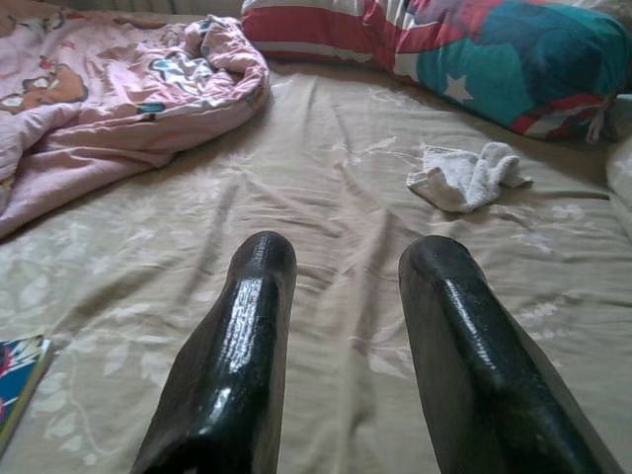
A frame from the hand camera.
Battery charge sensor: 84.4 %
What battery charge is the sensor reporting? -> 84.4 %
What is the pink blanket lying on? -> A beige patterned sheet
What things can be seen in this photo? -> There is a pink blanket, a colourful pillow or bolster with a white star, a small white cloth, the edge of a book or similar flat item, a beige sheet and two dark gripper fingers.
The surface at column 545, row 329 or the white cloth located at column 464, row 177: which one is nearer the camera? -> surface at column 545, row 329
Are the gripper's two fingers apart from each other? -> Yes, there is a clear gap between the two fingers.
